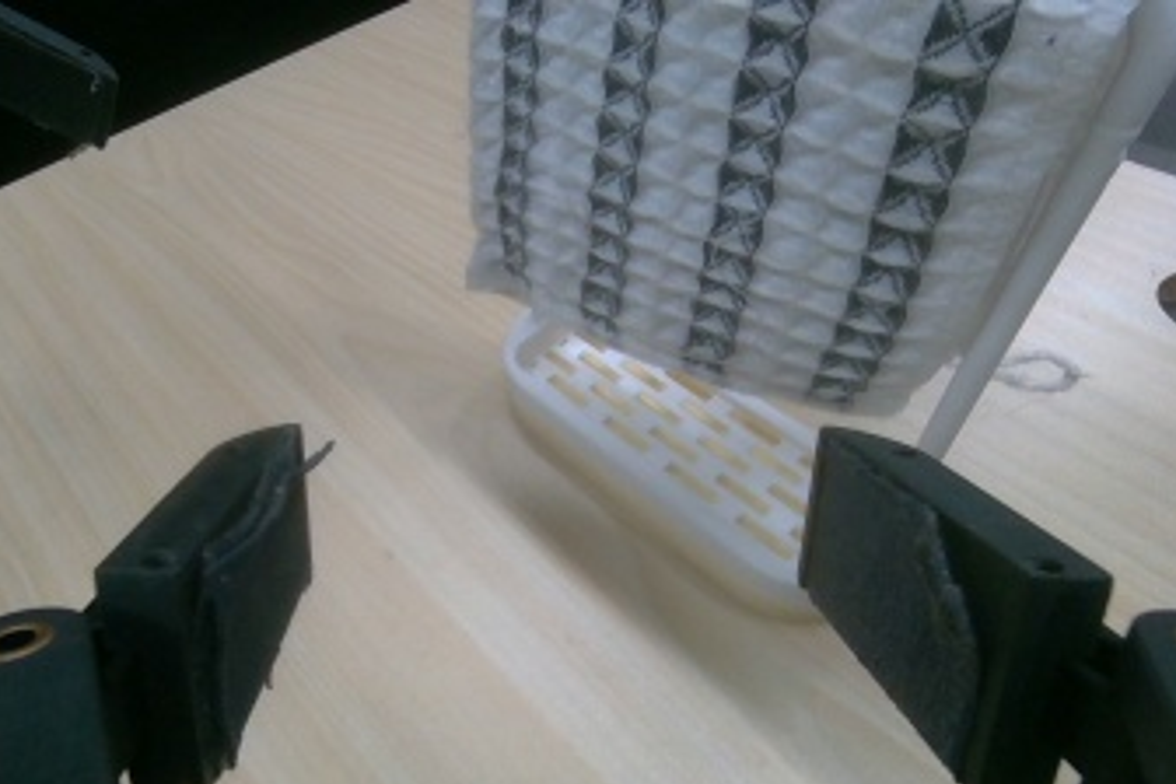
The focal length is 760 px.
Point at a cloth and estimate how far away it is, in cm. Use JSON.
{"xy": [768, 166], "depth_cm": 16.5}
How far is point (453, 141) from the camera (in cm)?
45.6
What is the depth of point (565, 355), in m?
0.318
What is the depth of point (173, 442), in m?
0.328
